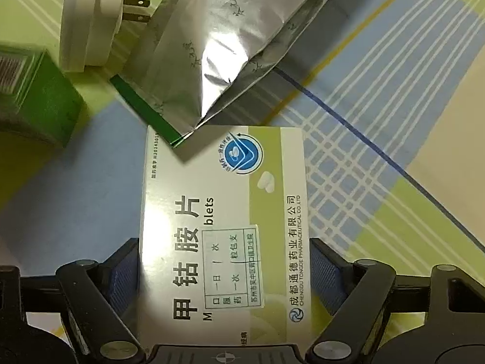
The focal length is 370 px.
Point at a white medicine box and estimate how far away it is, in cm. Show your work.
Position in the image: (226, 210)
Edges: (139, 234), (308, 238)
Size in the image = sqrt((308 - 139)^2 + (238 - 234)^2) = 169 px
Actual size ≈ 6.4 cm
Depth = focal length * actual size / size in the image = 370 * 6.4 / 169 = 14.0 cm
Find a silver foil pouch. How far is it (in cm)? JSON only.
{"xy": [260, 15], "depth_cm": 15.4}
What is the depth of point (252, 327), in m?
0.122
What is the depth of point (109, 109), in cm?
19.2
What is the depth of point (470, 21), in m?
0.229
